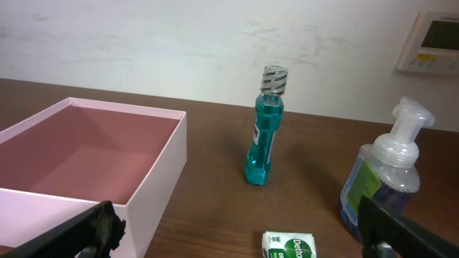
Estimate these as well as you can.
[INFO] forward gap from the gripper tips along the approach axis to the blue bottle: 214 millimeters
[INFO] required lateral move for the blue bottle: right
